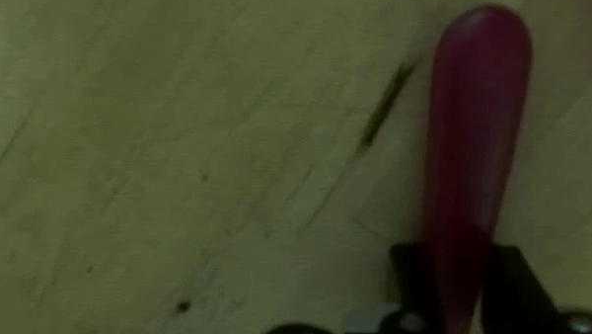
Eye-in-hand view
What depth would a depth sensor at the camera report for pixel x=376, y=93? Tell me briefly.
Answer: About 15.7 cm.
How far off is pixel x=586, y=81 from pixel x=376, y=93? Tell me briefly.
Answer: 4.7 cm or so.
Compute the norm of the vector from pixel x=184, y=328 to pixel x=233, y=162. Tell me briefly.
Answer: 4.4 cm or so.
What's the range from the camera to pixel x=347, y=252? Tell me briefly.
Answer: About 17.0 cm from the camera.
What depth would a depth sensor at the camera report for pixel x=253, y=297? Tell me briefly.
Answer: Around 17.2 cm.
What is the Euclidean distance between pixel x=253, y=297 and pixel x=389, y=146? Tell me briefly.
Answer: Approximately 4.9 cm.
